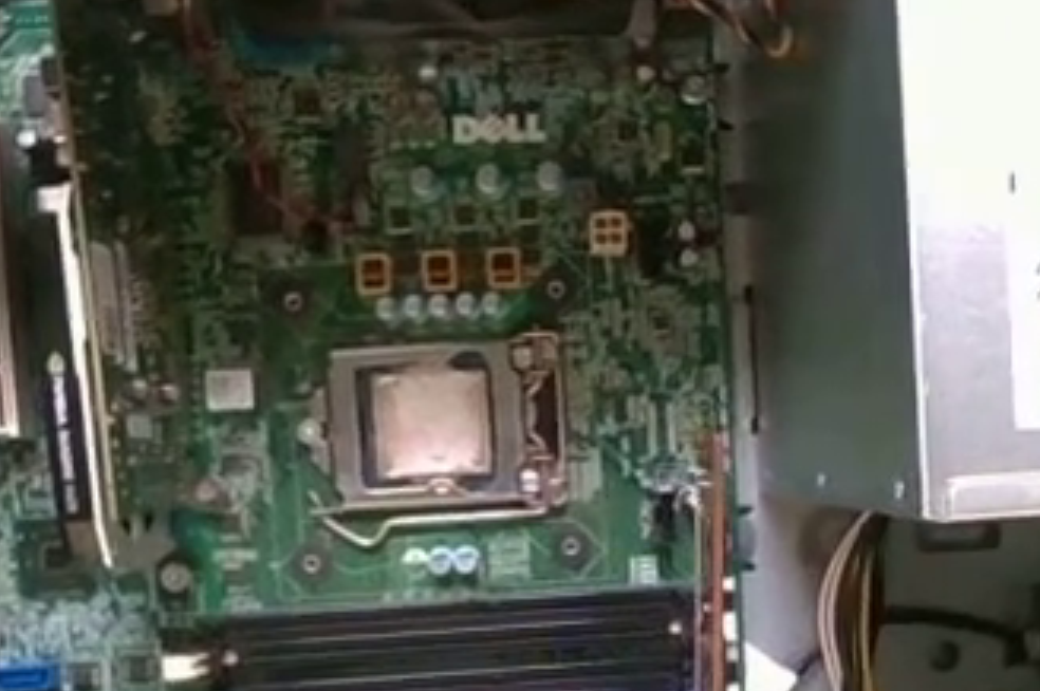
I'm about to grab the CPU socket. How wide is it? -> 4.7 cm
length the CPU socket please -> 6.8 cm
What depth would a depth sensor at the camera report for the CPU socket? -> 35.9 cm
